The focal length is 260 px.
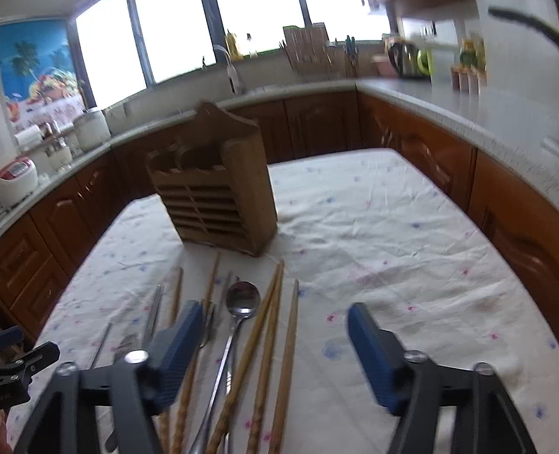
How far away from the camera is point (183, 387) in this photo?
183 mm

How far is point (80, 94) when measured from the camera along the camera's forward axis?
1.634 m

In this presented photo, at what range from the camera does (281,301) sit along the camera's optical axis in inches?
9.76

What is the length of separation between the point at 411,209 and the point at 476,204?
0.168 meters

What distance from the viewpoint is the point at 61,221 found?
0.930 metres

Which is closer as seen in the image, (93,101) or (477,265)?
(477,265)

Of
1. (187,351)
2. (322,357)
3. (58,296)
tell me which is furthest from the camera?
(58,296)

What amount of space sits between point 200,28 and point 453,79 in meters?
1.776

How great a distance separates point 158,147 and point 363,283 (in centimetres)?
141.1

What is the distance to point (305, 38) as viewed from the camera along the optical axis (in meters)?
1.275

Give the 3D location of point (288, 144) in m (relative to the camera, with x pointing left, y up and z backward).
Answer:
(-0.048, 0.422, -1.293)

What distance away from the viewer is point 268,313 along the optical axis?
0.239 m

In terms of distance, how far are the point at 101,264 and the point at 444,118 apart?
26.76 inches

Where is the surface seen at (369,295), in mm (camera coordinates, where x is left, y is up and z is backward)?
(-86, -65, -232)

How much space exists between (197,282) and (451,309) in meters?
0.275

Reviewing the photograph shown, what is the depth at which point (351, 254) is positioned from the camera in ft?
0.929

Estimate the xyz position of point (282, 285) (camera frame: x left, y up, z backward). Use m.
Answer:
(-0.003, -0.061, -0.266)

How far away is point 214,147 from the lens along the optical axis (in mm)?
316

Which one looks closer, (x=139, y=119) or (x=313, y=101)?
(x=313, y=101)

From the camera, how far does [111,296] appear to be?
29.7 cm

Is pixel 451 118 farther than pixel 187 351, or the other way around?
pixel 451 118

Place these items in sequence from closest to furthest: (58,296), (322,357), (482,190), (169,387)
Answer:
(169,387) → (322,357) → (482,190) → (58,296)

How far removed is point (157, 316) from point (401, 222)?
1.047 ft
